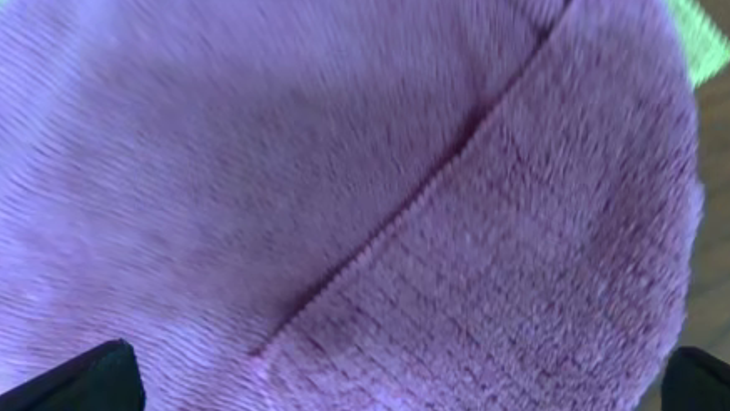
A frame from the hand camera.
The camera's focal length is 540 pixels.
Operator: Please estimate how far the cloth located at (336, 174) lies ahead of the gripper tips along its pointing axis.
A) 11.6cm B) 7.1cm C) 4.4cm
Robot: B
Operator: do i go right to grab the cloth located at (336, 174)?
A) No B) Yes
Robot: A
